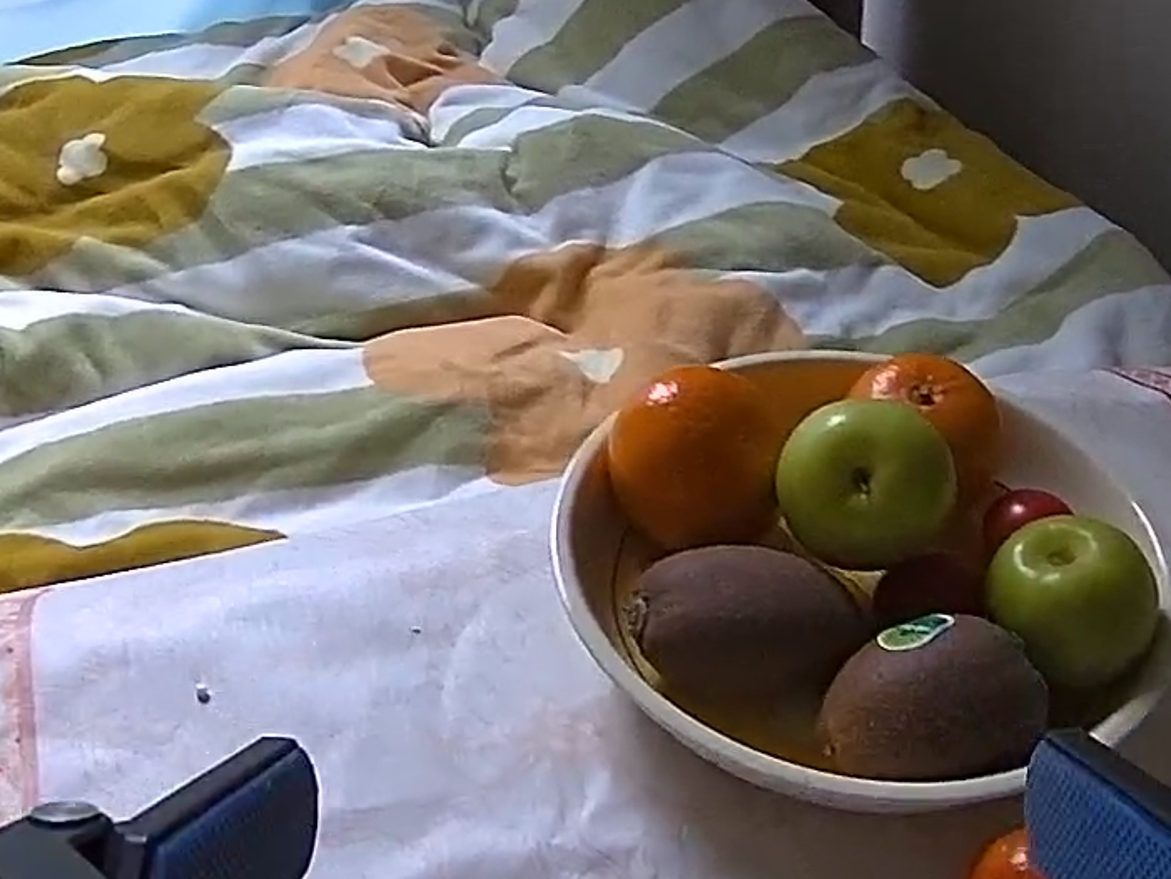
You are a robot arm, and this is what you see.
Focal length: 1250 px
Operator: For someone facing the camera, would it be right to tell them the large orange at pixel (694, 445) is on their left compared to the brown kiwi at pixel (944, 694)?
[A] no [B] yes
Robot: [A] no
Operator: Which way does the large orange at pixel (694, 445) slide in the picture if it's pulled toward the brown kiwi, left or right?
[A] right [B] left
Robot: [A] right
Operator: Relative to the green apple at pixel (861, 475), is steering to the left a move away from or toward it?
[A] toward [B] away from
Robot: [B] away from
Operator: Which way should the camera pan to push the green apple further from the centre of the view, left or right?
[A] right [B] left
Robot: [B] left
